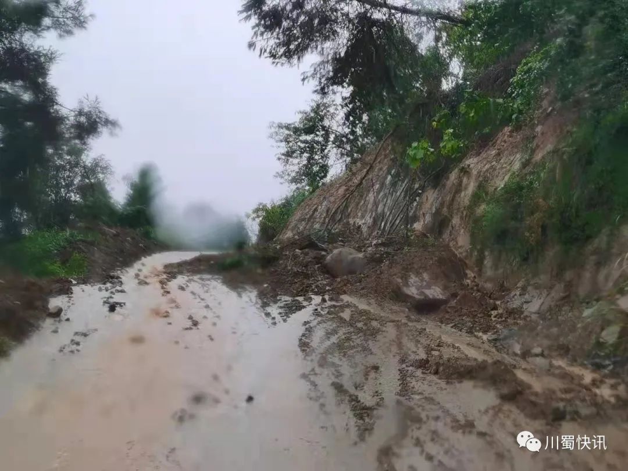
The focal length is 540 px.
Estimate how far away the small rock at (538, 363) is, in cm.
474.6
